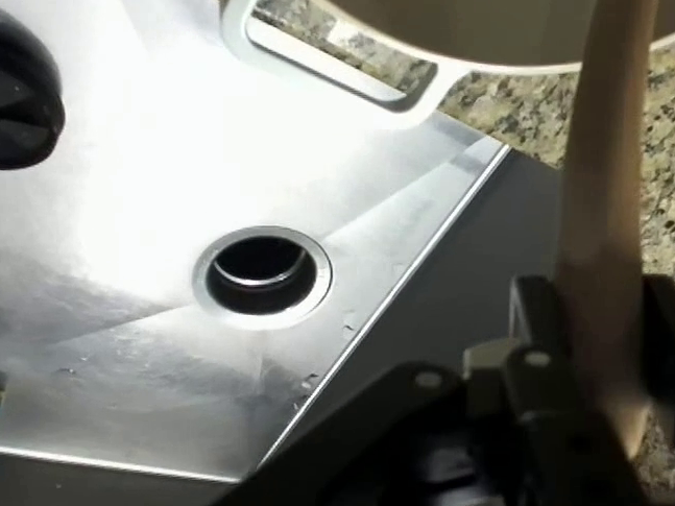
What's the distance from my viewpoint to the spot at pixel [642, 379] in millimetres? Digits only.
145
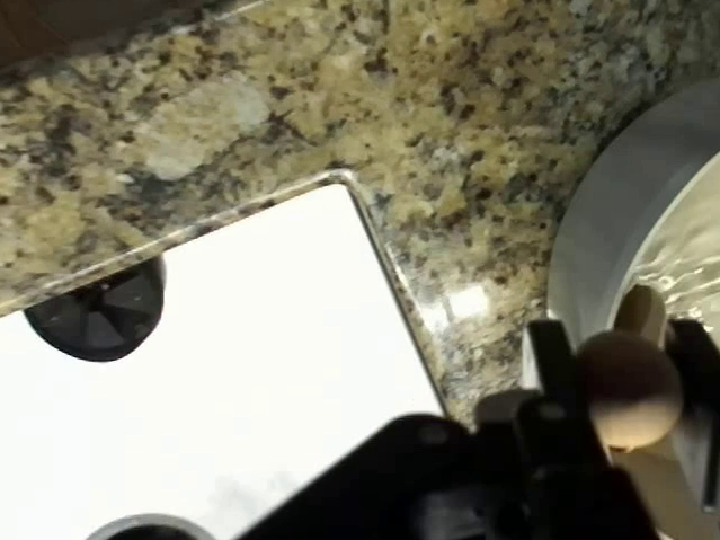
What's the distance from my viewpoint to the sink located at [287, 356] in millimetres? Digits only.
605
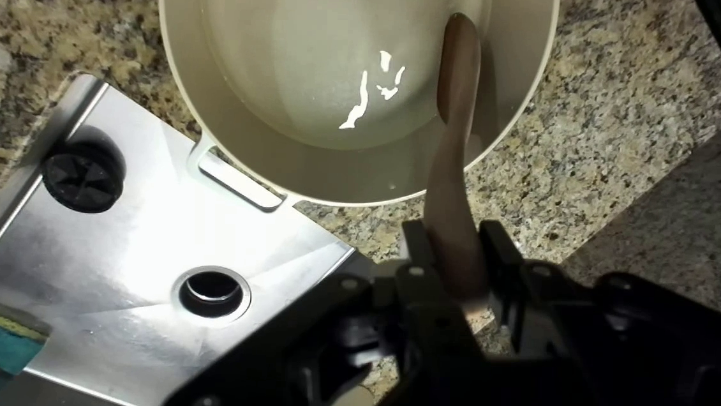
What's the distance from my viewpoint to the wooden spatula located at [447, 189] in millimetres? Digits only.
174
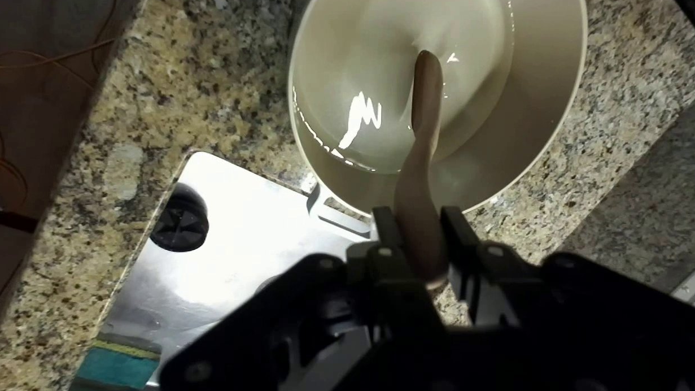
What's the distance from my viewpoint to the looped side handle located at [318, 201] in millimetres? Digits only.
348
